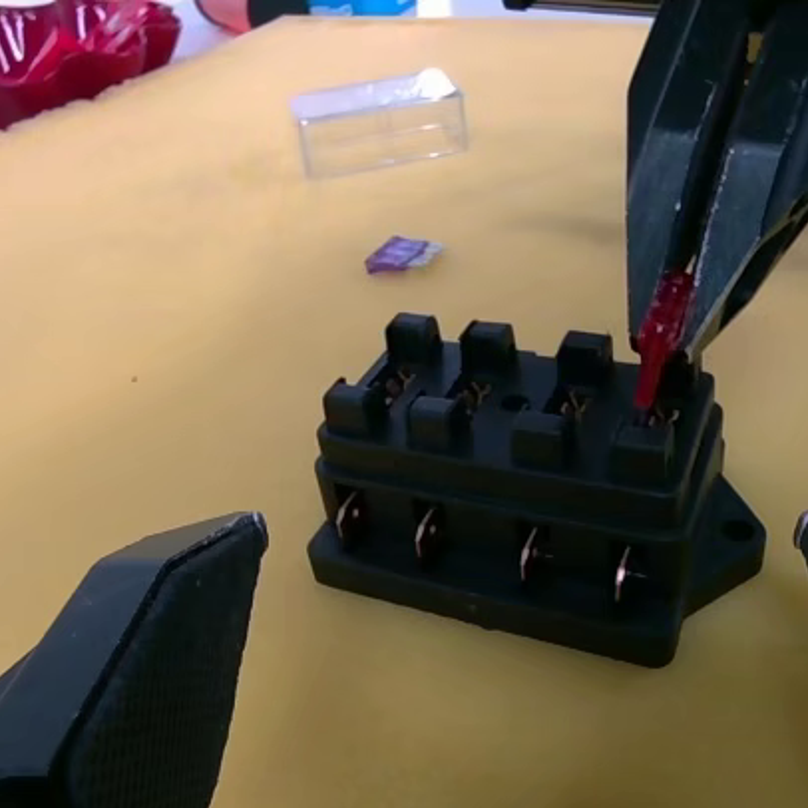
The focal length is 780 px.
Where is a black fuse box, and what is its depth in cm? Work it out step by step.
Pixel: (500, 496)
Endpoints: (321, 426), (764, 534)
Size in pixels = sqrt((764 - 321)^2 + (534 - 426)^2) = 456 px
Actual size: about 7.7 cm
Distance = focal length * actual size / size in pixels = 780 * 7.7 / 456 = 13.2 cm
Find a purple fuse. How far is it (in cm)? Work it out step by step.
Pixel: (403, 253)
Endpoints: (370, 256), (441, 248)
Size in pixels = sqrt((441 - 370)^2 + (256 - 248)^2) = 71 px
Actual size: about 2.2 cm
Distance = focal length * actual size / size in pixels = 780 * 2.2 / 71 = 24.2 cm
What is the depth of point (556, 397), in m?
0.133
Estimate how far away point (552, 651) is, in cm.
12.5
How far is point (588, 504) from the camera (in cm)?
11.9
